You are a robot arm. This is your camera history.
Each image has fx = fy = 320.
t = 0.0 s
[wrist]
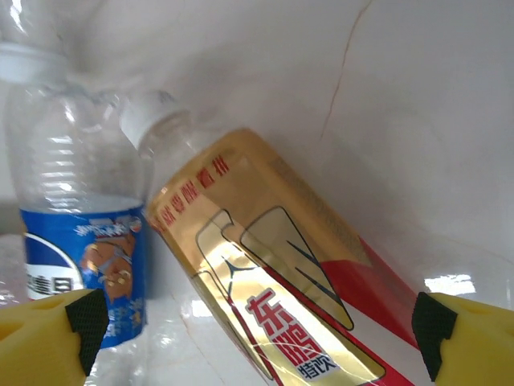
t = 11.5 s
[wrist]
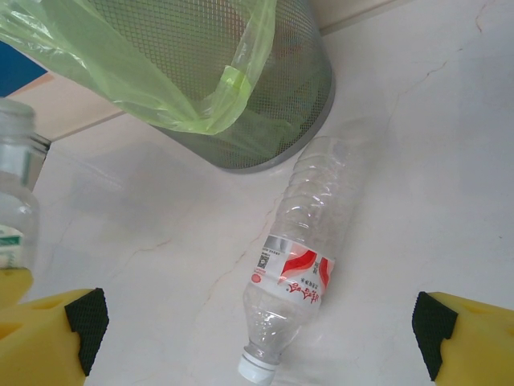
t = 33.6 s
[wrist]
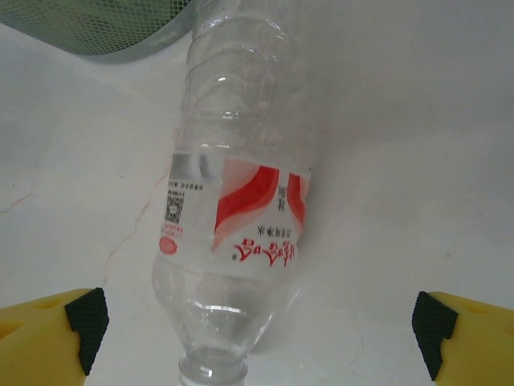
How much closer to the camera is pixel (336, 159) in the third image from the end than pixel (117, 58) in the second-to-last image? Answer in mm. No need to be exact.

34

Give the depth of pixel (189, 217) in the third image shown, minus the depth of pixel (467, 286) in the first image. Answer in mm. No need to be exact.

-23

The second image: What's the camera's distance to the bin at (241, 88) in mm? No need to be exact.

245

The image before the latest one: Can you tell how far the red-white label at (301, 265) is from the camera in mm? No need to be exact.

260

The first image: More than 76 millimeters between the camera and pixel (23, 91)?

yes

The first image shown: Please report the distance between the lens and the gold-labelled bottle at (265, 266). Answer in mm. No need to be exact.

115

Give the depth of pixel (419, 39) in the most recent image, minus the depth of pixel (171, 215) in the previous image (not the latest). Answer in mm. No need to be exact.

-294

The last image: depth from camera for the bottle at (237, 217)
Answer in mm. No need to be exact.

123

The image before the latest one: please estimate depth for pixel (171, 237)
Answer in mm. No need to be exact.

433

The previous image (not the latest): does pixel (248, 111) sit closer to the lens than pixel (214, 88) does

no

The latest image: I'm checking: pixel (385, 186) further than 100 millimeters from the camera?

yes

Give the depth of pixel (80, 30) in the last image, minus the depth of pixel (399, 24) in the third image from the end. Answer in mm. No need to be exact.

46

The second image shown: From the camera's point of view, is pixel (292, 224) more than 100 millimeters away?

yes

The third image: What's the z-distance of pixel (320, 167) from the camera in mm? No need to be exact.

172

